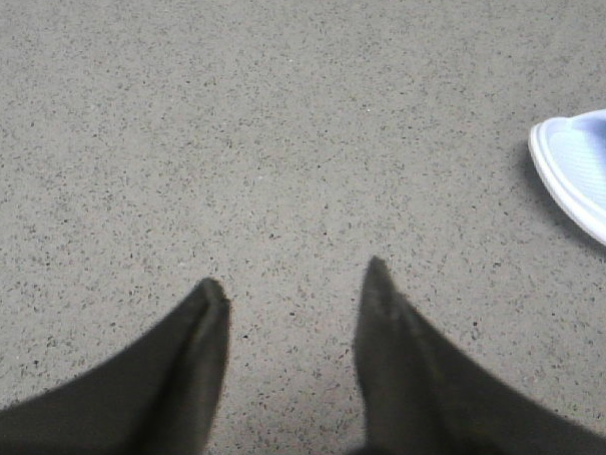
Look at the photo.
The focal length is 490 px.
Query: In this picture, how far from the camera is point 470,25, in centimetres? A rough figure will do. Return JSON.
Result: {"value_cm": 41}
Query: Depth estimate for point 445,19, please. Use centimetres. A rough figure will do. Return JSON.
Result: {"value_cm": 41}
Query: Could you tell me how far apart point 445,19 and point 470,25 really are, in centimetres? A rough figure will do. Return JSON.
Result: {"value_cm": 2}
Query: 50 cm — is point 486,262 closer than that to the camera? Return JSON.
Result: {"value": true}
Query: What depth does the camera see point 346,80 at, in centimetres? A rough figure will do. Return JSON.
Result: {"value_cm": 38}
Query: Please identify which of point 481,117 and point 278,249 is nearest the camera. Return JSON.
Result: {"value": "point 278,249"}
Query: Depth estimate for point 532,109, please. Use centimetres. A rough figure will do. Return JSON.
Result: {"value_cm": 36}
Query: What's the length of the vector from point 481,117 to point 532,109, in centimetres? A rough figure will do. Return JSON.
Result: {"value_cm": 4}
